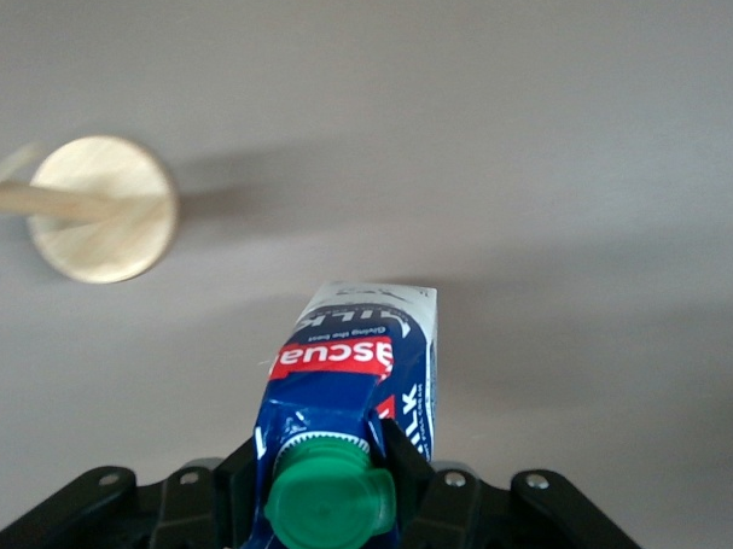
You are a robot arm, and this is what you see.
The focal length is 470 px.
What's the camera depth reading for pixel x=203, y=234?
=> about 16.0 in
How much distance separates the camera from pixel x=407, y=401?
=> about 6.2 in
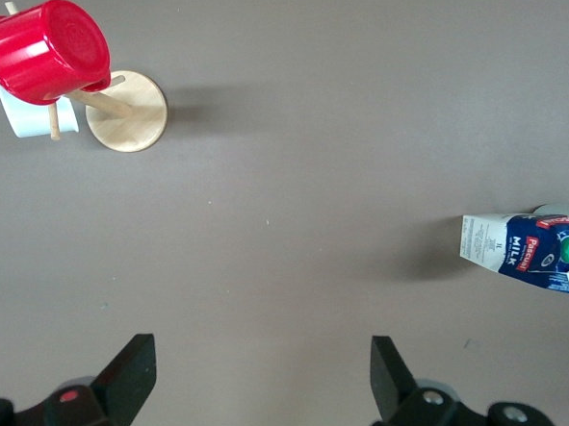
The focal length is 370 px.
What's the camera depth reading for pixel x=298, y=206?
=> about 24.1 in
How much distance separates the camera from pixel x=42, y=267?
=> about 24.5 in
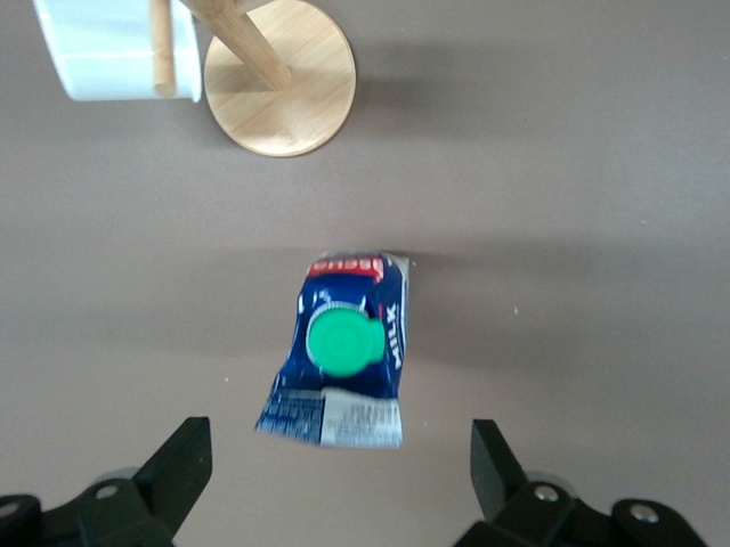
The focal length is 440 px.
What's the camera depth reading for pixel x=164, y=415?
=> about 16.9 in
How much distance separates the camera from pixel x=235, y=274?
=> about 15.9 in
